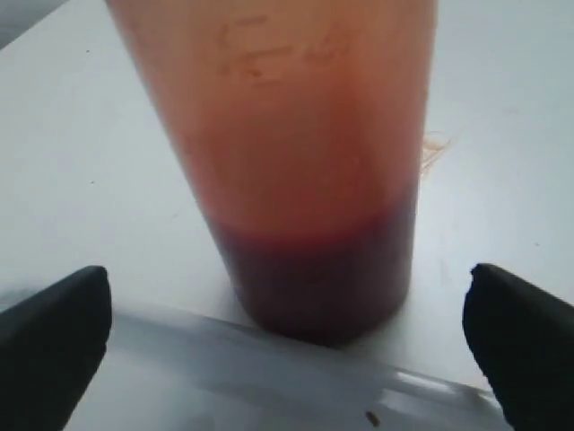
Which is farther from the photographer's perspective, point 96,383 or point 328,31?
point 96,383

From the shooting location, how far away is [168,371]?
147 mm

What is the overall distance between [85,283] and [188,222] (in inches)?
3.89

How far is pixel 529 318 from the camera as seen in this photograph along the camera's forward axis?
0.276 ft

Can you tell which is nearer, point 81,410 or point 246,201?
point 246,201

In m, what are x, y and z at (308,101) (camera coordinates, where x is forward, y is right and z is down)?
(0.076, 0.004, -0.016)

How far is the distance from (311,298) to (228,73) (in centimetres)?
7.1

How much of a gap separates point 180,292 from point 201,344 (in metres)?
0.029

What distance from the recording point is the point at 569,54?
227 millimetres

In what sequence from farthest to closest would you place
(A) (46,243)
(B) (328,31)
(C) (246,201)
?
1. (A) (46,243)
2. (C) (246,201)
3. (B) (328,31)

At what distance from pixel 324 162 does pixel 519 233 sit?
112 millimetres

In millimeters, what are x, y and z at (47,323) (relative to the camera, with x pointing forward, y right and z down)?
(81, -43, 23)

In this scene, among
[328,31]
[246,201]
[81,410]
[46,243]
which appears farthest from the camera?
[46,243]

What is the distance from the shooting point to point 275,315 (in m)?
0.134

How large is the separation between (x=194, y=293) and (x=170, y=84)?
0.106 m

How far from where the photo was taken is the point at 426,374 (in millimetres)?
135

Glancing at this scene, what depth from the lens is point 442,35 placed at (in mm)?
257

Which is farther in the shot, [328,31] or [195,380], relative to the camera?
[195,380]

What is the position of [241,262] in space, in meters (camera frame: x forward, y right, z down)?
(0.120, -0.012, 0.018)

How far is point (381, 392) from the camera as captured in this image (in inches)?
5.01

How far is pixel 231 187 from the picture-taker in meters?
0.093

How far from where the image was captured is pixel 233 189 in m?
0.094

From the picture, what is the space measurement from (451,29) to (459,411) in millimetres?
214
